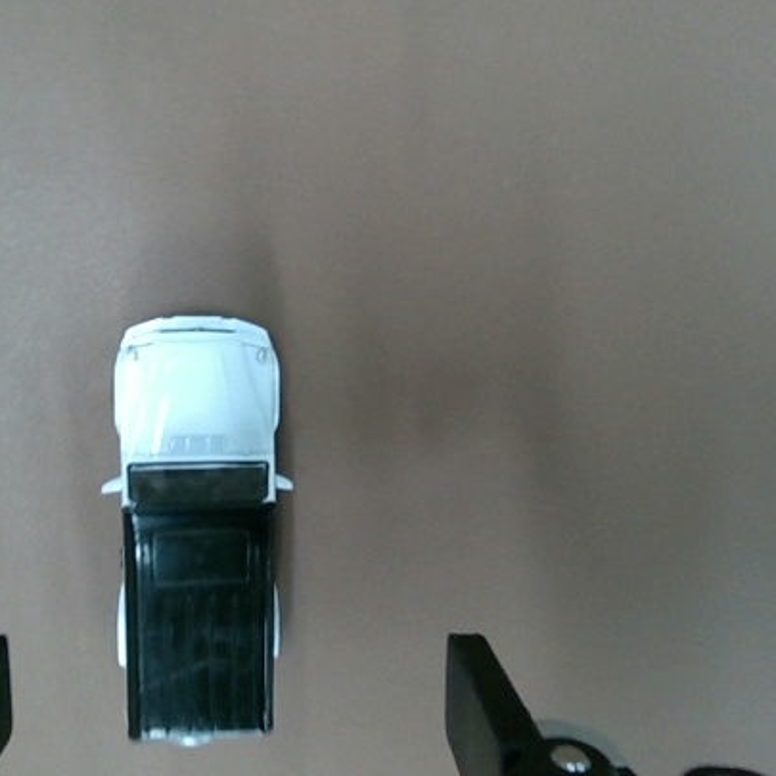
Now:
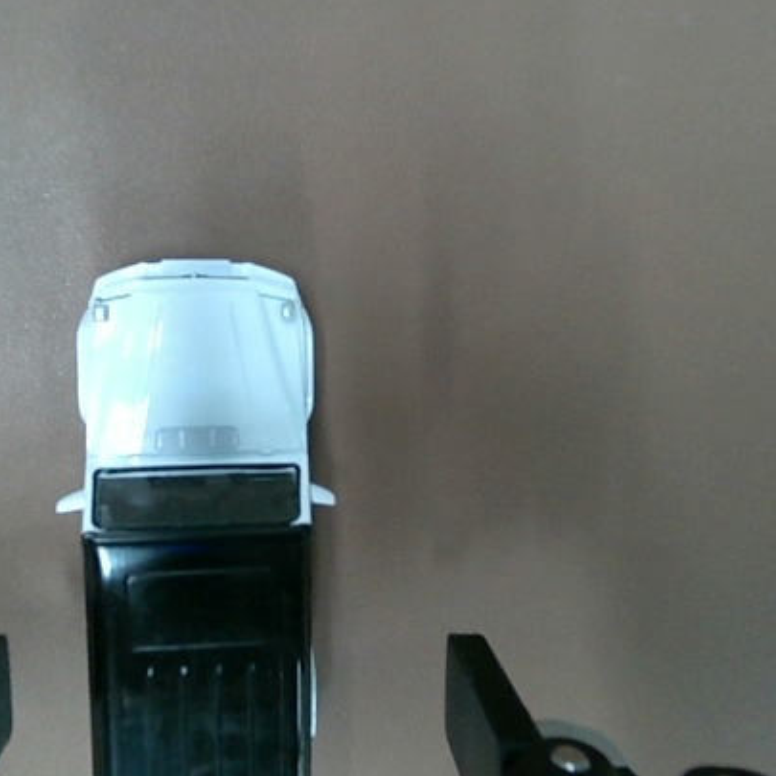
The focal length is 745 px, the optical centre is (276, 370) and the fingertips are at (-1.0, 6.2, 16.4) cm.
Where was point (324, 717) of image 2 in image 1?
[288, 634]
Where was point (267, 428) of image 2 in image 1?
[246, 436]
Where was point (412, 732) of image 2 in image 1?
[354, 640]
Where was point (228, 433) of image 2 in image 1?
[219, 440]
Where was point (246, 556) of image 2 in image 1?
[231, 523]
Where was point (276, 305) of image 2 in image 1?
[254, 351]
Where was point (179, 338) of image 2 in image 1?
[186, 373]
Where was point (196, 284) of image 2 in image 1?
[198, 336]
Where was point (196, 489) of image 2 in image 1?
[197, 478]
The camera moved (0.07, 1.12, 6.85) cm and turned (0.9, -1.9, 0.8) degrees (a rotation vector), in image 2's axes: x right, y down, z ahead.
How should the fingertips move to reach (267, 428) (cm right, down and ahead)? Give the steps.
Same point in image 1: (246, 436)
Lens distortion: small
Without the rotation = (246, 436) rotated by (-0.9, 1.9, -0.8) degrees = (272, 448)
Disparity in y = 448 - 428 = 20 px
Pixels from centre = 448 - 370 = 78 px
Depth = (focal length * move down - pixels from centre * move ahead) / disparity = (745 * 1.12 - 78 * 6.85) / 20 = (834.4 - 534.3) / 20 = 300.1 / 20 = 15.0 cm
Right of the camera = (x - centre x) * depth / focal length = (267 - 276) * 15.0 / 745 = -0.2 cm
Down from the camera = (y - centre y) * depth / focal length = (428 - 370) * 15.0 / 745 = 1.2 cm
From the fingertips = (right, down, depth) - fingertips = (-0.2, 1.2, 15.0) - (-1.0, 6.2, 16.4) = (0.8, -5.0, -1.4) cm
Between the fingers? no
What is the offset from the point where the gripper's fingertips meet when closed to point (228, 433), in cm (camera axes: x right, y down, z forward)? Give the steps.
Same point in image 1: (219, 440)
Lens distortion: small
Without the rotation = (219, 440) rotated by (-0.9, 1.9, -0.8) degrees = (245, 452)
Disparity in y = 452 - 433 = 19 px
Pixels from centre = 452 - 370 = 82 px
Depth = (focal length * move down - pixels from centre * move ahead) / disparity = (745 * 1.12 - 82 * 6.85) / 19 = (834.4 - 561.7) / 19 = 272.7 / 19 = 14.4 cm
Right of the camera = (x - centre x) * depth / focal length = (228 - 276) * 14.4 / 745 = -0.9 cm
Down from the camera = (y - centre y) * depth / focal length = (433 - 370) * 14.4 / 745 = 1.2 cm
From the fingertips = (right, down, depth) - fingertips = (-0.9, 1.2, 14.4) - (-1.0, 6.2, 16.4) = (0.1, -5.0, -2.0) cm
Between the fingers? no
